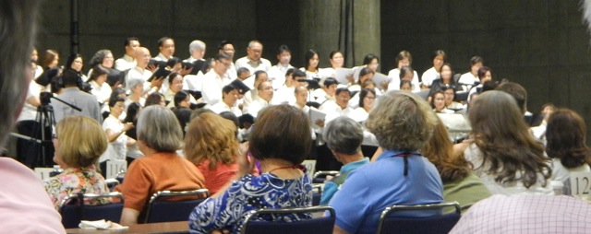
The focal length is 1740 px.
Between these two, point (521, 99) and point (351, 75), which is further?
point (351, 75)

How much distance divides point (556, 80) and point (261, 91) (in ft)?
29.3

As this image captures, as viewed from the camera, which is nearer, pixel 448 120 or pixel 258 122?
pixel 258 122

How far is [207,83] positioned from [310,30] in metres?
6.50

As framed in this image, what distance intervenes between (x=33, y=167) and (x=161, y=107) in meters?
8.04

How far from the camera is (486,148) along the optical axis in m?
6.63

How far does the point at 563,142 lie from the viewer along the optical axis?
8.92 m

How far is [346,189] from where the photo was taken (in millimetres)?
5821

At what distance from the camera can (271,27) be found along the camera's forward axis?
3074cm

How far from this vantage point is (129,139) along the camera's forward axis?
16.3 meters

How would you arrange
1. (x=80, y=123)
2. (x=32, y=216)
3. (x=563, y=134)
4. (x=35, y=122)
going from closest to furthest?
(x=32, y=216) < (x=80, y=123) < (x=563, y=134) < (x=35, y=122)

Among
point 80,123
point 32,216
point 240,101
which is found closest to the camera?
point 32,216

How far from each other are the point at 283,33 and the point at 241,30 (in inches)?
45.2

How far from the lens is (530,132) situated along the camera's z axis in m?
6.82

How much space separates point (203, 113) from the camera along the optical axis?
8355mm

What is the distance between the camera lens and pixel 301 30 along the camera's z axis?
26.1 meters

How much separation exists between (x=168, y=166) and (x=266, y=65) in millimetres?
14114

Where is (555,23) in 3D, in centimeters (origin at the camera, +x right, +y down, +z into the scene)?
(403, -145, 2695)

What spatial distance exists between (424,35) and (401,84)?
857 cm

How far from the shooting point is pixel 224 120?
849cm

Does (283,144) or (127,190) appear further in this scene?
(127,190)

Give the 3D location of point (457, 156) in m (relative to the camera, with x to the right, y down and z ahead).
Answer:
(0.62, 0.15, 6.60)

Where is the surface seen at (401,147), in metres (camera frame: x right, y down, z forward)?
(0.36, 0.11, 5.97)
